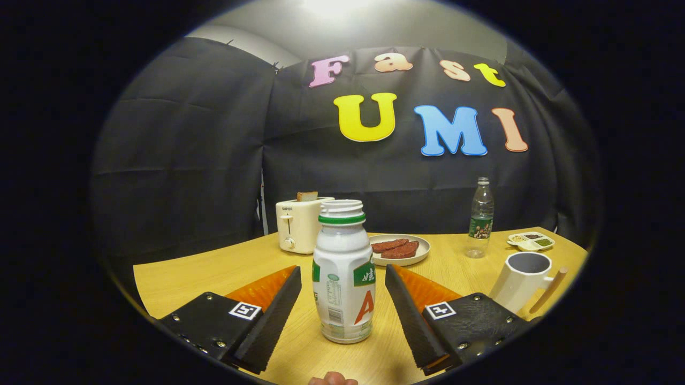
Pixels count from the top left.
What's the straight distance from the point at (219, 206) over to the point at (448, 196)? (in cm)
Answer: Close to 103.8 cm.
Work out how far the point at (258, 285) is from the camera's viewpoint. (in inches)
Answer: Around 3.9 in.
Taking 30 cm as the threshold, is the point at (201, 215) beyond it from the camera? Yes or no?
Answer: Yes.
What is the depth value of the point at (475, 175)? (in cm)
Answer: That's 62.6 cm.
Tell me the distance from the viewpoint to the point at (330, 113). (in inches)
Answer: Maybe 31.1 in.
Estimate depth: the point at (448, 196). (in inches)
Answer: The camera is 26.3 in from the point at (448, 196).
